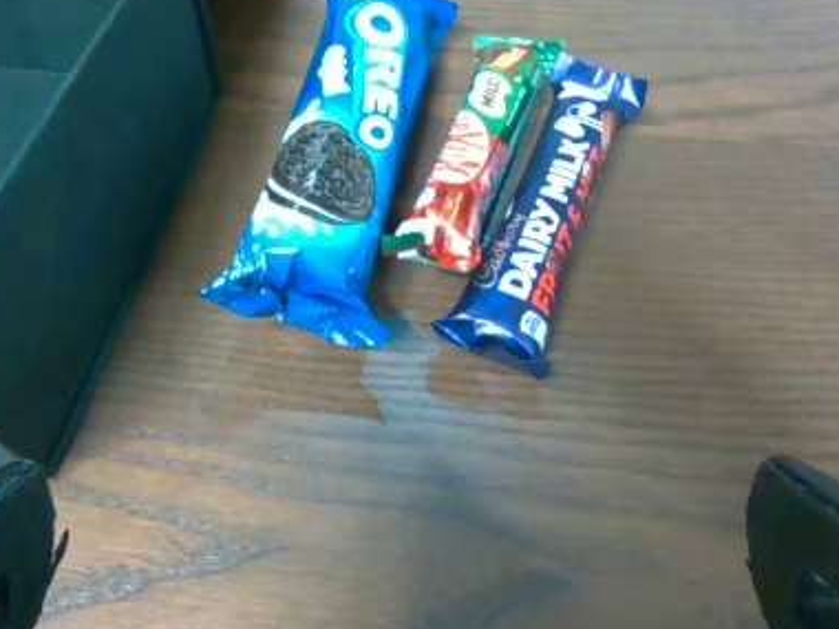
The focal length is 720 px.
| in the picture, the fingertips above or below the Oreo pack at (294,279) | Below |
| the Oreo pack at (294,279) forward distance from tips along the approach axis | 5 inches |
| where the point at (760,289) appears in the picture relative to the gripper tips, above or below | Above |
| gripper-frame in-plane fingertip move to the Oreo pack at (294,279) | Left by 1 inch / down by 1 inch |
